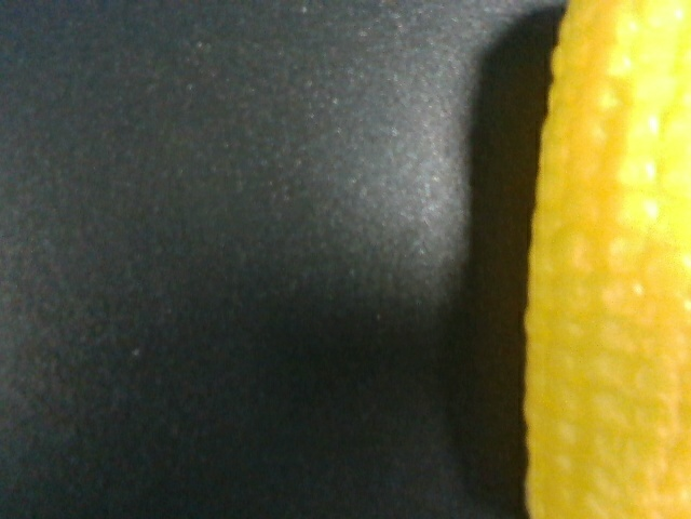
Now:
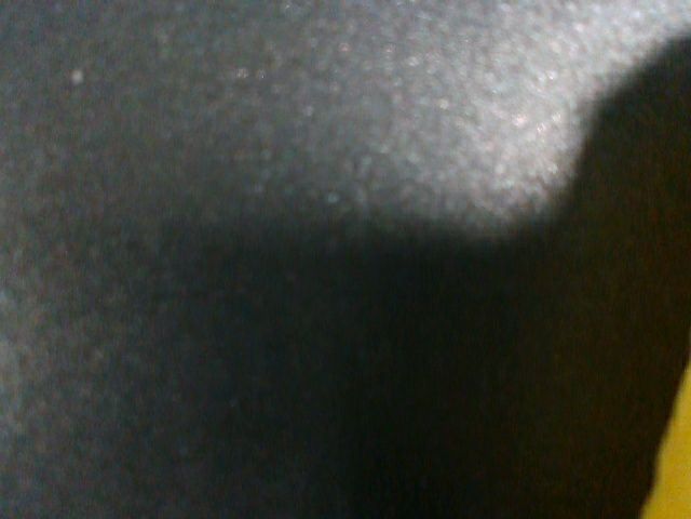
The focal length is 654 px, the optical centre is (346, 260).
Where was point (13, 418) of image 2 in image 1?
[283, 194]
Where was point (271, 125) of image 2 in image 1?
[407, 29]
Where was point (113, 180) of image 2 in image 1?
[326, 64]
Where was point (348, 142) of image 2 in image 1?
[449, 34]
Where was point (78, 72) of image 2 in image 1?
[304, 8]
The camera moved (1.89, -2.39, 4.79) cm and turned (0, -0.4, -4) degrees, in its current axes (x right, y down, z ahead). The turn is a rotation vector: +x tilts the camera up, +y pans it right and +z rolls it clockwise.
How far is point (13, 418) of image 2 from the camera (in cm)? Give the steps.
Same point in image 1: (283, 194)
Lens distortion: small
Corrected for the turn = (283, 194) rotated by (0, 0.4, 4) degrees = (292, 190)
Parallax in x = 292 − 13 = 279 px
Pixels from centre = 292 − 346 = -54 px
Depth = (focal length × move right − pixels from centre × move ahead) ÷ parallax = (654 × 1.89 − (-54) × 4.79) ÷ 279 = (1236.06 − (-258.66)) ÷ 279 = 1494.72 ÷ 279 = 5.4 cm
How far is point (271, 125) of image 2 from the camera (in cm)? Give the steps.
Same point in image 1: (407, 29)
Lens distortion: small
Corrected for the turn = (407, 29) rotated by (0, 0.4, 4) degrees = (428, 34)
Parallax in x = 428 − 271 = 157 px
Pixels from centre = 428 − 346 = 82 px
Depth = (focal length × move right − pixels from centre × move ahead) ÷ parallax = (654 × 1.89 − 82 × 4.79) ÷ 157 = (1236.06 − 392.78) ÷ 157 = 843.28 ÷ 157 = 5.4 cm
